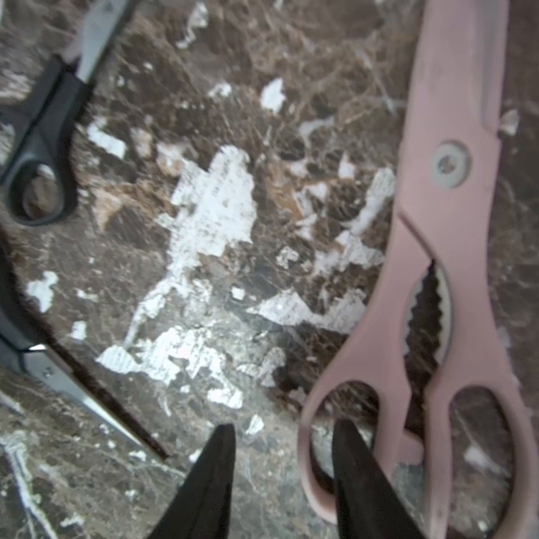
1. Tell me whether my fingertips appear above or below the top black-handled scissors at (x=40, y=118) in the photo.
Below.
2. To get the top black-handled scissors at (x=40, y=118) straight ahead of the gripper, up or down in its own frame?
up
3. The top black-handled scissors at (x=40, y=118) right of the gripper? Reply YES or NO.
NO.
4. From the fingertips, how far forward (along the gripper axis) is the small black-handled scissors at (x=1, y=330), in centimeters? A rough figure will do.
4
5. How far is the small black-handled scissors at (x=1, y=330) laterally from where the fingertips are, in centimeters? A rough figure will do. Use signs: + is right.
-12
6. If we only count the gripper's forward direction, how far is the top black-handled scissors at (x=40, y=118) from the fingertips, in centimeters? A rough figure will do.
7
